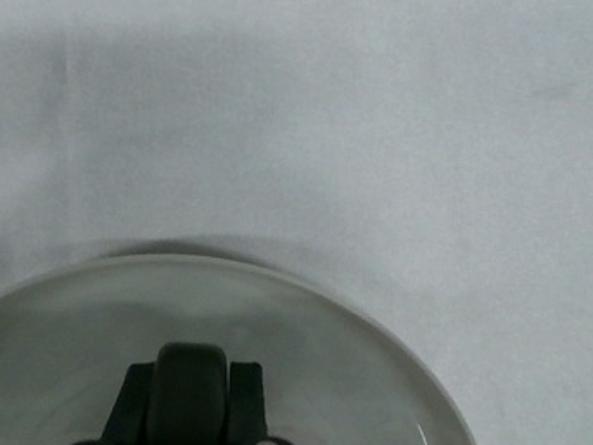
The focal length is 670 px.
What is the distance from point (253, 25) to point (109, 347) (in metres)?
0.096

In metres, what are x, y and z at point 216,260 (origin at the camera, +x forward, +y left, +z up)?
(0.179, 0.021, -0.010)

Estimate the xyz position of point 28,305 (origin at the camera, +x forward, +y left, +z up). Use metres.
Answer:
(0.178, 0.073, -0.023)

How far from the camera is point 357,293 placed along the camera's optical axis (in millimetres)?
197

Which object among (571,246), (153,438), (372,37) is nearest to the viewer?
(153,438)

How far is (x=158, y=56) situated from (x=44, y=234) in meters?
0.060

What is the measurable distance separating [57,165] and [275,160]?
60 mm

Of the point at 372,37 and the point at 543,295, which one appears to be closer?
the point at 372,37

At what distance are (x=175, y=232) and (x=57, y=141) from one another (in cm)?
4.1

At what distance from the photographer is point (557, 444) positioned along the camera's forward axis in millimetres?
215

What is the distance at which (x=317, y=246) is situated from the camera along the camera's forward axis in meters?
0.192

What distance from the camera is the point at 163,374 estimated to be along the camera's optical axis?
0.458ft

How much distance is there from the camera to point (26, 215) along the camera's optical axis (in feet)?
0.601

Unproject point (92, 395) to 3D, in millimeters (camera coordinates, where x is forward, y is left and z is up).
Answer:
(188, 57, -48)

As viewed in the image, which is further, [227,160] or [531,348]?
[531,348]

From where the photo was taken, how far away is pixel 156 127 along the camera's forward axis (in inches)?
7.05

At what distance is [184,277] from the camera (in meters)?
0.180

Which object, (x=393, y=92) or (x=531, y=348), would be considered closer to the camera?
(x=393, y=92)

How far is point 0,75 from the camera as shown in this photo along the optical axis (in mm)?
172

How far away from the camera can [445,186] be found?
19.0 cm

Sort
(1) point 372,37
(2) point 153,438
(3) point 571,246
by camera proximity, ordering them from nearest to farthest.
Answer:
(2) point 153,438 → (1) point 372,37 → (3) point 571,246

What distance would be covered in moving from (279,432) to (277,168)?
0.244ft

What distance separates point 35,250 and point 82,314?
0.024 m
